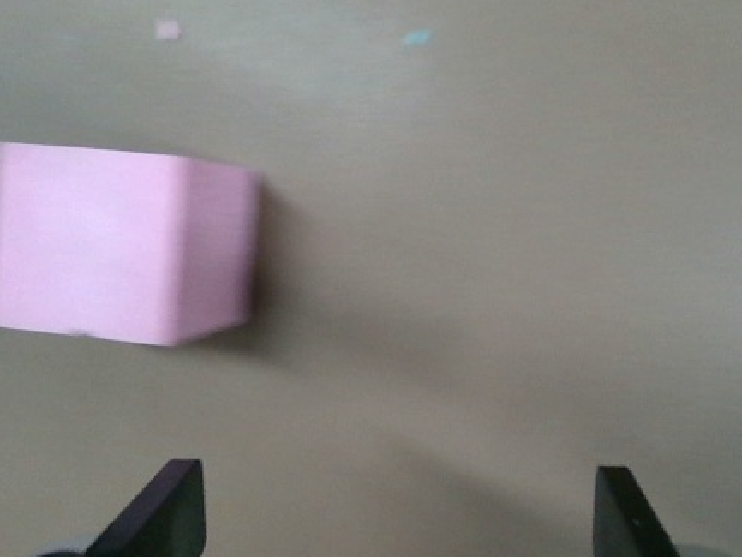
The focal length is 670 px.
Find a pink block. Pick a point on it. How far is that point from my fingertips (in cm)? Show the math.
Where the fingertips would meet: at (400, 498), depth ~ 16.4 cm
Pink block: at (125, 247), depth ~ 20.3 cm
Forward = object depth - fingertip depth = 20.3 - 16.4 = 3.9 cm
Right of the fingertips ~ -8.7 cm
Down from the fingertips ~ -6.2 cm
Total distance = sqrt(forward**2 + right**2 + down**2) = sqrt(3.9**2 + (-8.7)**2 + (-6.2)**2) = 11.4 cm
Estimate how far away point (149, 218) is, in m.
0.201
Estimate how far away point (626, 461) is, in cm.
25.1
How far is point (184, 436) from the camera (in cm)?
26.8
